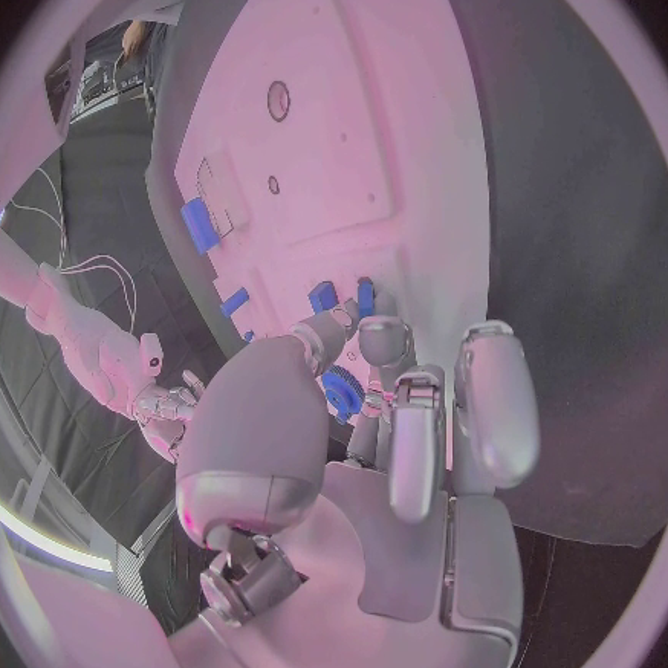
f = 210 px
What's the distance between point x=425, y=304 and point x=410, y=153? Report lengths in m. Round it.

That's roughly 0.07 metres.

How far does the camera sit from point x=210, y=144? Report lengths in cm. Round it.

Roughly 17 centimetres.

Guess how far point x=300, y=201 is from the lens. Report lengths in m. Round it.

It's about 0.14 metres away.

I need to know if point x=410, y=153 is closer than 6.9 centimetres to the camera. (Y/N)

N.

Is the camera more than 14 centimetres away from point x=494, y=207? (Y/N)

N.

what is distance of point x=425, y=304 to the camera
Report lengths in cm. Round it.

Point x=425, y=304 sits about 13 centimetres away.

